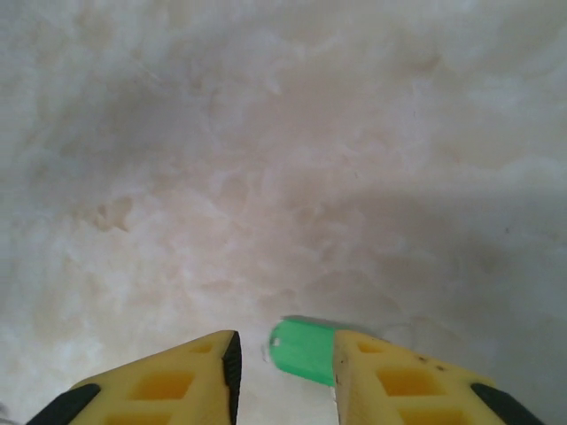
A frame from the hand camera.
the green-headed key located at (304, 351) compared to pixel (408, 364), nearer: pixel (408, 364)
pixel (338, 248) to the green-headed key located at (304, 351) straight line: 4.7 cm
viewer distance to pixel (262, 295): 17.0 cm
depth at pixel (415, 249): 14.2 cm
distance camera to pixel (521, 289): 12.0 cm
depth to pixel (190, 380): 6.8 cm
